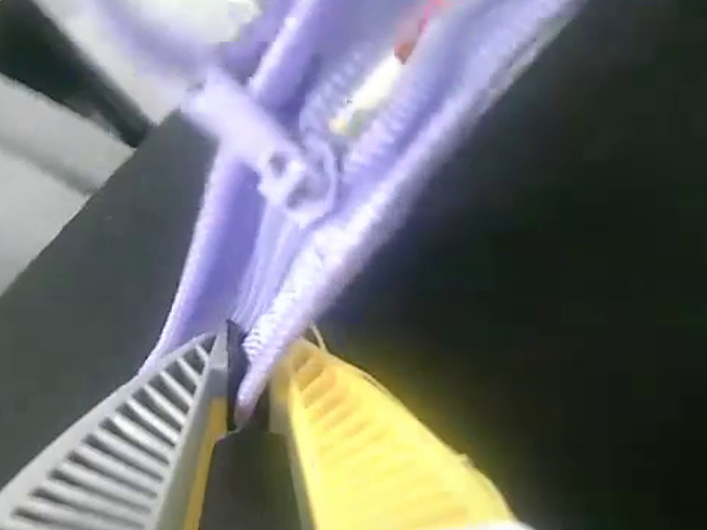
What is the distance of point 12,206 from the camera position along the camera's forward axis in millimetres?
500

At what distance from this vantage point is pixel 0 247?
489 mm

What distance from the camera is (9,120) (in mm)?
535

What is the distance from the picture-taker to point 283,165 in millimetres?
103
